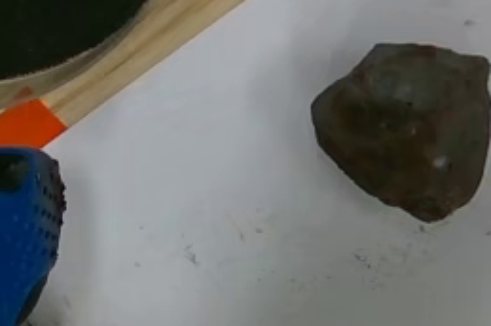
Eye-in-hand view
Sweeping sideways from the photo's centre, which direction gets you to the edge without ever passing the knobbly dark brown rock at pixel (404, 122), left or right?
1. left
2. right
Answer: 1
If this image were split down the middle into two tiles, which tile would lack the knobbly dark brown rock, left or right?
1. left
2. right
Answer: 1
